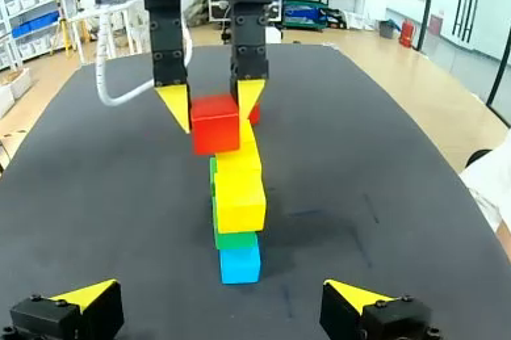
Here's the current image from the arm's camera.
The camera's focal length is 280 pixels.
The direct distance between the red cube located at <216, 127> and the yellow cube located at <239, 191> works out to 1.7 in.
Width-wise, the red cube located at <216, 127> comes in at 1.2 in.
The scene depth at the yellow cube located at <239, 191> is 6.9 in.
